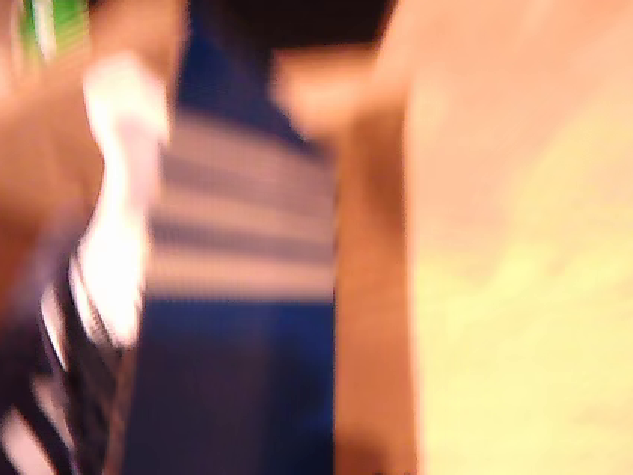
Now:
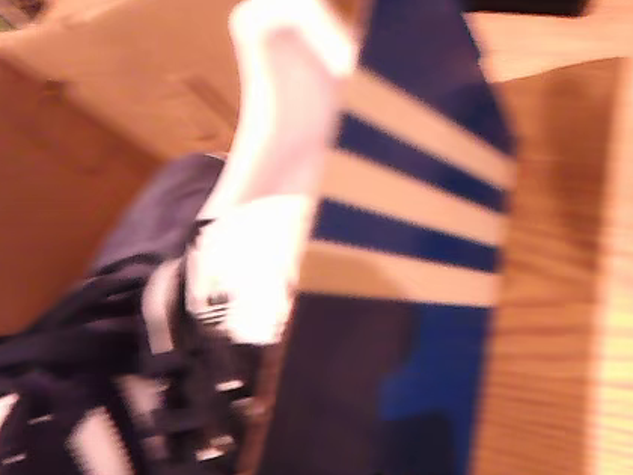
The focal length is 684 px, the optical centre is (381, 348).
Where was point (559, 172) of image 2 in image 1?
[372, 190]
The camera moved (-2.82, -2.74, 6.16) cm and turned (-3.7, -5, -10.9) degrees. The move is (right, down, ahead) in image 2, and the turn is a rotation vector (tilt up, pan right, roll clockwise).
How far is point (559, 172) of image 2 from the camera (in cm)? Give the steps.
In image 1: (372, 190)
Lens distortion: small
With the camera's turn undone = (372, 190) rotated by (3.7, 5, 10.9) degrees = (467, 149)
Parallax in x = 467 - 559 = -92 px
Pixels from centre = 467 - 381 = 86 px
Depth = (focal length * move right - pixels from centre * move ahead) / parallax = (684 * (-2.82) - 86 * 6.16) / (-92) = (-1928.88 - 529.76) / (-92) = -2458.64 / (-92) = 26.7 cm
